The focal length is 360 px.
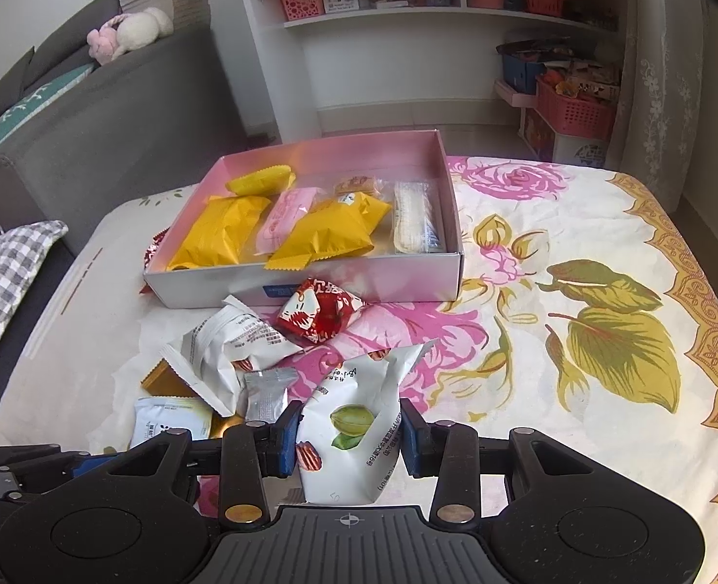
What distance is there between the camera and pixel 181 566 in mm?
37

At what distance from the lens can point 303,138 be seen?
988 millimetres

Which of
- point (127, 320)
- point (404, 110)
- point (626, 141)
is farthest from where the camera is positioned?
point (404, 110)

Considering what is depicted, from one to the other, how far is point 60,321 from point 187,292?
214 mm

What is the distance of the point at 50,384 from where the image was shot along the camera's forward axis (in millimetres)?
259

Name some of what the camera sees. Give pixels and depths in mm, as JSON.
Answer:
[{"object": "floral cloth", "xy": [593, 325], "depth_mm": 226}, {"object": "grey sofa", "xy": [83, 126], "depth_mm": 461}, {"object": "red packet", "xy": [321, 310], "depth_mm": 231}, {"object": "white nut packet", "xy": [360, 422], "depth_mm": 115}]

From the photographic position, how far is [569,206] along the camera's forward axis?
31.6cm

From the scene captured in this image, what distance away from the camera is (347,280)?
0.812 feet

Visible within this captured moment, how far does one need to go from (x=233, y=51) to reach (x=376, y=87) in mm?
492

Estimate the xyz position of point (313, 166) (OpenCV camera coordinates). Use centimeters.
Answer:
(-5.1, -14.3, 39.3)

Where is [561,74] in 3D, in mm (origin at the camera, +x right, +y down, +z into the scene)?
(517, -570, 698)

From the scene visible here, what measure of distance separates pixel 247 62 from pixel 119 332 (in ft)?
3.44

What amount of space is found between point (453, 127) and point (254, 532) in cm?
129.9

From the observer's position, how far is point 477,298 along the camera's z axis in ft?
0.84

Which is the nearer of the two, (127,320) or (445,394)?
(445,394)

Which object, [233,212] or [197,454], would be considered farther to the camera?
[233,212]

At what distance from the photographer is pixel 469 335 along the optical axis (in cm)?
23.6

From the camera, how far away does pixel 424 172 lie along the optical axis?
1.210 feet
